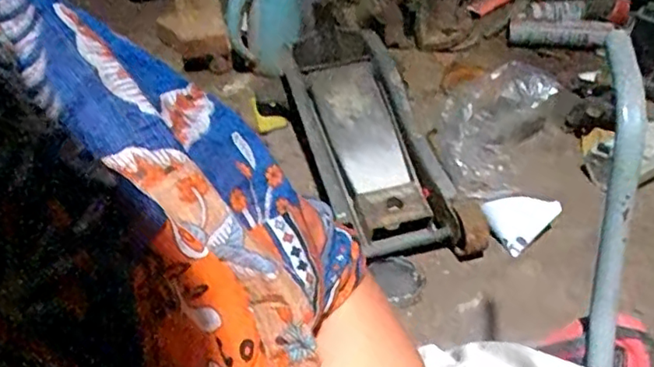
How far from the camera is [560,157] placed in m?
1.220

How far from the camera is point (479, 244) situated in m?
1.026

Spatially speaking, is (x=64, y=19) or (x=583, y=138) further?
(x=583, y=138)

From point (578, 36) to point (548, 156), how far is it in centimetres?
34.1

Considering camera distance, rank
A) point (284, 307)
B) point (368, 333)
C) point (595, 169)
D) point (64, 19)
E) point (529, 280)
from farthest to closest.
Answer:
point (595, 169) → point (529, 280) → point (368, 333) → point (284, 307) → point (64, 19)

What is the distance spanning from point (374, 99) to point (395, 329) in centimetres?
87.2

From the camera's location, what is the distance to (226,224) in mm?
242

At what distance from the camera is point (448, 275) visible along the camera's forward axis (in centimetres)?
101.9

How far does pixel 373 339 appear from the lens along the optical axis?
32.7 centimetres

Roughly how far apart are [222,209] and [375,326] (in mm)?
130

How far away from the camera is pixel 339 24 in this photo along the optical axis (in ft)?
4.302

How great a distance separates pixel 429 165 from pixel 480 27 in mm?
602

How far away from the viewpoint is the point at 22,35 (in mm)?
217

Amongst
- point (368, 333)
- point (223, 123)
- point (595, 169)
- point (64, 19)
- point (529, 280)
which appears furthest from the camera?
point (595, 169)

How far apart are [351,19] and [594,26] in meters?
0.536

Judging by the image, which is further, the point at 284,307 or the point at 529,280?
the point at 529,280

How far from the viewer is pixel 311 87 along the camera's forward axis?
118.2cm

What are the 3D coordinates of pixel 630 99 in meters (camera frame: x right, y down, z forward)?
(0.232, -0.065, 0.462)

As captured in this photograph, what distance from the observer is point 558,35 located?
4.689 ft

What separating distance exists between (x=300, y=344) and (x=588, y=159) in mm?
1064

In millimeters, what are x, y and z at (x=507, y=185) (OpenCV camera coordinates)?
(338, 4, 1134)

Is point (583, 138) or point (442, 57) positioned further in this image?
point (442, 57)

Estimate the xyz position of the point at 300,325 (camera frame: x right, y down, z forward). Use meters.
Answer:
(-0.012, 0.062, 0.265)
